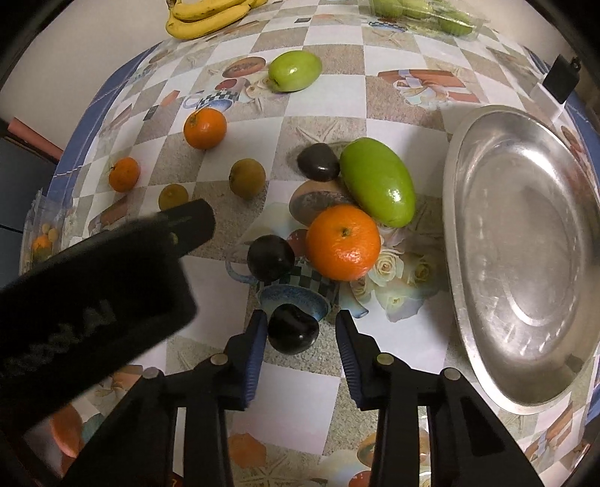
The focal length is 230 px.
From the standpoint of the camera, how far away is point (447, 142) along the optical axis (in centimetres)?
13.4

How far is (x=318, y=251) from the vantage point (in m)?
0.11

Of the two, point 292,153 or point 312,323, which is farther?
point 292,153

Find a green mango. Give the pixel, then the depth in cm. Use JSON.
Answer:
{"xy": [377, 182], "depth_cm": 11.2}

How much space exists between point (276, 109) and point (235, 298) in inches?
6.16

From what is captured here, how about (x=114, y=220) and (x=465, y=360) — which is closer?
(x=465, y=360)

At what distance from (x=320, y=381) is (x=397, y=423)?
8.8 cm

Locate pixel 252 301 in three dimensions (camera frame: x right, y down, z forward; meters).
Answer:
(-0.030, 0.028, 0.145)

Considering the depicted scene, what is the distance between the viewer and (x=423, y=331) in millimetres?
121

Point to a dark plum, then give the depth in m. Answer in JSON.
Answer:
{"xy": [293, 329], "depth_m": 0.116}

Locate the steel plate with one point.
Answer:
(525, 262)

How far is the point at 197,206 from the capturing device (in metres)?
0.09

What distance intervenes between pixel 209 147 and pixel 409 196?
15.8cm

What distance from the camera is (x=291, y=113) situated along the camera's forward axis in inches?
6.40

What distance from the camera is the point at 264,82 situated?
176mm

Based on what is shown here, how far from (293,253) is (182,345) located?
112 mm

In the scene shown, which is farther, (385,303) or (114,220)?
(114,220)

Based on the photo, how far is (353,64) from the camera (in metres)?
0.16

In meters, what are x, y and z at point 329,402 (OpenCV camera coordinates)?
(0.019, 0.092, 0.124)

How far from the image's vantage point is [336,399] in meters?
0.12
